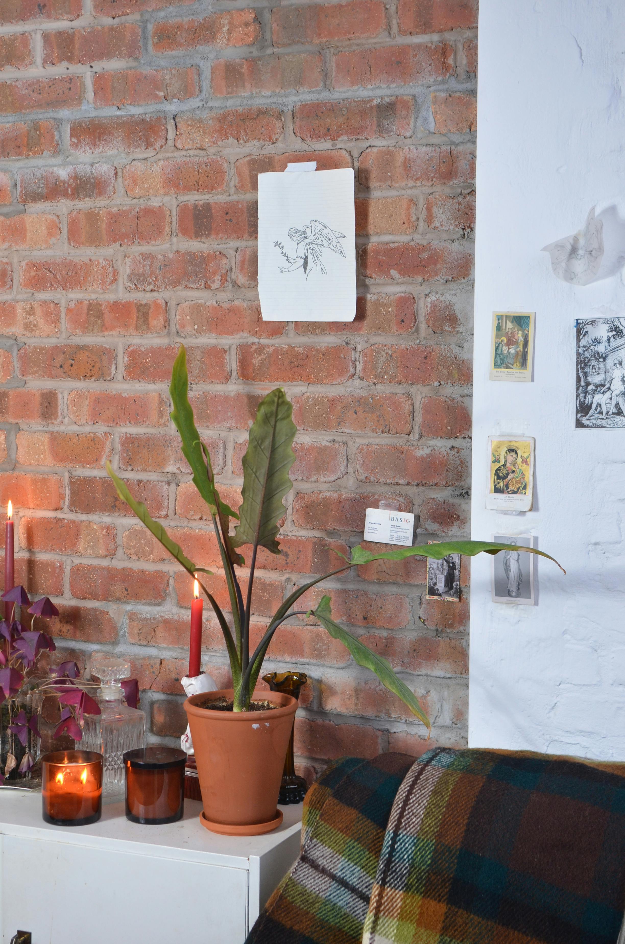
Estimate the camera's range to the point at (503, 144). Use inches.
I'd estimate 75.0 in.
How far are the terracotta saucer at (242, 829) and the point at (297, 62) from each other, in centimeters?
Best guess: 124.2 cm.
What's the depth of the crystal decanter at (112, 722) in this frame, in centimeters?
203.0 cm, roughly.
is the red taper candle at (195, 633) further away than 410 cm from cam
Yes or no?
no
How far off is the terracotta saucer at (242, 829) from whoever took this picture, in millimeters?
Roughly 1827 mm from the viewpoint.
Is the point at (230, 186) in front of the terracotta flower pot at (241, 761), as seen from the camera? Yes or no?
no
